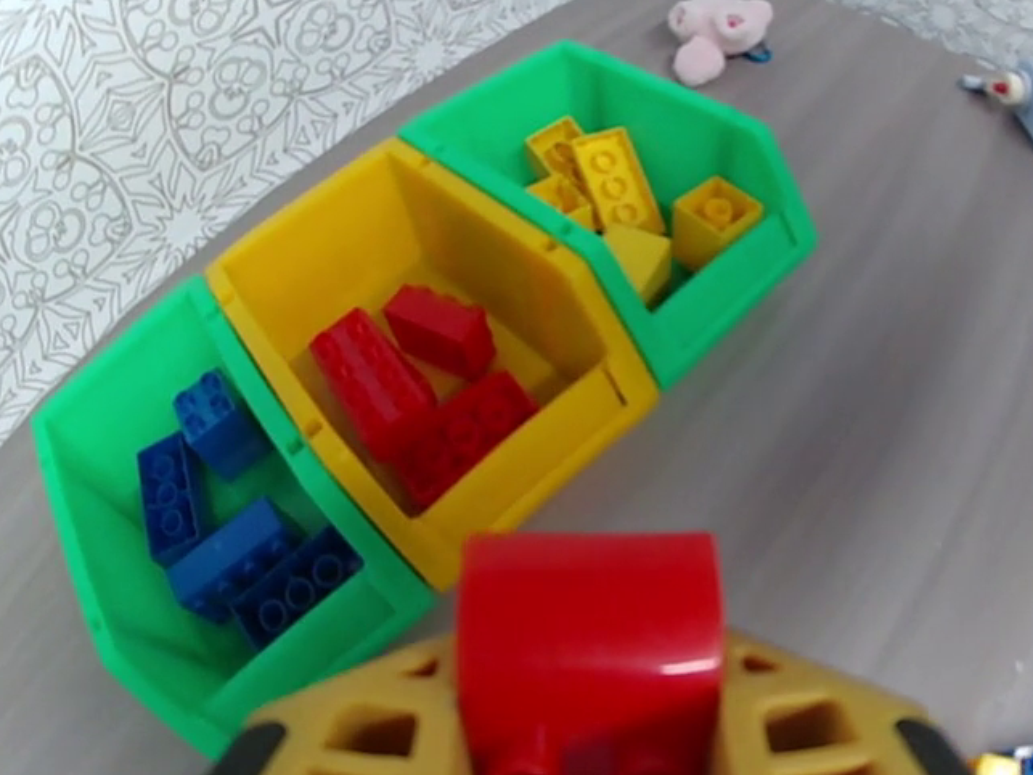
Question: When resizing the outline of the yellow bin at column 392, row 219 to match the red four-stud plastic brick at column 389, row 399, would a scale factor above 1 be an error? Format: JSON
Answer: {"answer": "yes"}

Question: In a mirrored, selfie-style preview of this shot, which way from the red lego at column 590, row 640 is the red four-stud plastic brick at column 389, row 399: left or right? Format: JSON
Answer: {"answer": "right"}

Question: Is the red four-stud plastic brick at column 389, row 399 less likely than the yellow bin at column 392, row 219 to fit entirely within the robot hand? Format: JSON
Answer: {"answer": "no"}

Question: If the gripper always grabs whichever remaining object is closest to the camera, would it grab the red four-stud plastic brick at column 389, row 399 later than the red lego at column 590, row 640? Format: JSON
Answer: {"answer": "yes"}

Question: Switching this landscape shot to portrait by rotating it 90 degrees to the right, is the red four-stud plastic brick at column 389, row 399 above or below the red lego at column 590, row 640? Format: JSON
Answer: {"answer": "above"}

